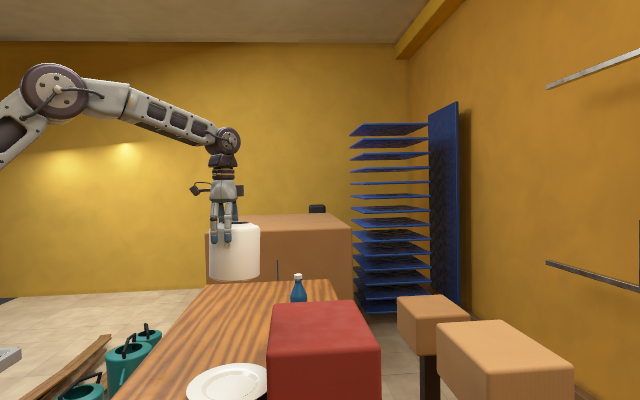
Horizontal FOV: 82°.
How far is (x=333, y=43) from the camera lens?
490.2 cm

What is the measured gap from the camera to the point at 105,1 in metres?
3.678

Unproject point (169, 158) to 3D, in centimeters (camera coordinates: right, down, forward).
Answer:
(-195.8, -54.0, 478.2)

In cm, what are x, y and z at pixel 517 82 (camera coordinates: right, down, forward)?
(143.4, -85.3, 267.0)

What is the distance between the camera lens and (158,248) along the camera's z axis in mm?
4815

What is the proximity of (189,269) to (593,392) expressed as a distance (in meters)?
4.297

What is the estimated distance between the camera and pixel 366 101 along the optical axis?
4.969 m

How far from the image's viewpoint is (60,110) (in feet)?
2.320

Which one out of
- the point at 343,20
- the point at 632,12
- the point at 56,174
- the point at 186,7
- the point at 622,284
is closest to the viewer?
the point at 622,284

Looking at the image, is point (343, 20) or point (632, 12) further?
point (343, 20)

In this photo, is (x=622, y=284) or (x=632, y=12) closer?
(x=622, y=284)

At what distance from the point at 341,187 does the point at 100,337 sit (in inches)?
124.00

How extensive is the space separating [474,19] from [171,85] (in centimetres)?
361.2

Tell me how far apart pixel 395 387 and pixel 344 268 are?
84.1 centimetres

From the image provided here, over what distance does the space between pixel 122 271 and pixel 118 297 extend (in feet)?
1.193

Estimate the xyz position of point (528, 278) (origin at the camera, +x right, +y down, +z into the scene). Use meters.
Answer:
(1.481, 0.558, 2.611)

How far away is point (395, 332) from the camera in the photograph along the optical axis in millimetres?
3276

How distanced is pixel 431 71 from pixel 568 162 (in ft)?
7.864

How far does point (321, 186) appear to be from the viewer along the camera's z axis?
496.3 centimetres

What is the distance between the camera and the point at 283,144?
4898 millimetres

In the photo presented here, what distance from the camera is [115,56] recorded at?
15.347 ft

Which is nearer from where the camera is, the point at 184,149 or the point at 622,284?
the point at 622,284

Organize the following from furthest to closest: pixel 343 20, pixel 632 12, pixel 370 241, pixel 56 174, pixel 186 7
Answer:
pixel 56 174
pixel 343 20
pixel 186 7
pixel 370 241
pixel 632 12
